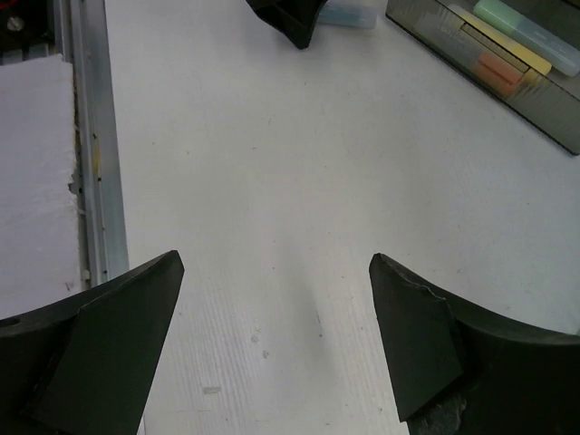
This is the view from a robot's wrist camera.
Q: How far back from the lens is the spot at (x=403, y=140)?
(A) 13.5 inches
(B) 30.5 inches
(C) 20.3 inches
A: (A)
Q: What's the depth to the spot at (x=513, y=140)?
(A) 6.1 inches
(B) 1.3 inches
(C) 2.8 inches
(D) 13.3 inches
A: (D)
Q: How far from the spot at (x=111, y=57) is the spot at (x=403, y=140)?
(A) 6.9 inches
(B) 12.9 inches
(C) 3.7 inches
(D) 2.0 inches
A: (B)
Q: Which is the more distant of the spot at (x=541, y=66) and the spot at (x=111, y=57)?
(A) the spot at (x=111, y=57)
(B) the spot at (x=541, y=66)
A: (A)
Q: Please compare the spot at (x=176, y=364) and the spot at (x=389, y=81) and say which is nearer to the camera.
(A) the spot at (x=389, y=81)
(B) the spot at (x=176, y=364)
A: (B)
Q: Under 8 inches from the camera, the spot at (x=419, y=145)?
(A) Yes
(B) No
A: (B)
